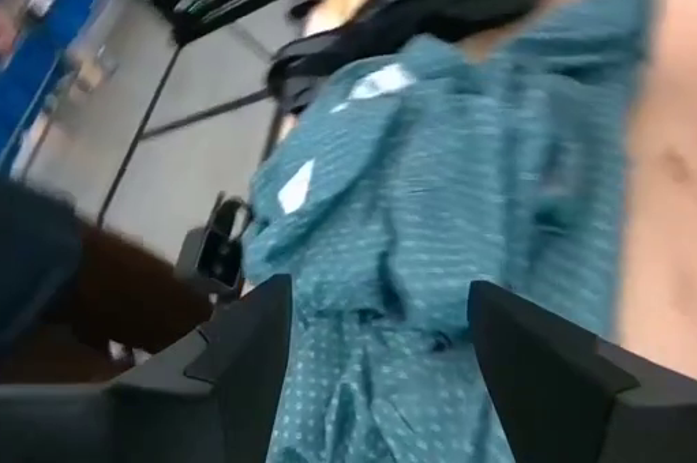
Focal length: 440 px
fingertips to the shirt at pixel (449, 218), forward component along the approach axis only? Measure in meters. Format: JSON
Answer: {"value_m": 0.106}
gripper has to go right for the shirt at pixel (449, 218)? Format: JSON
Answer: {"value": true}
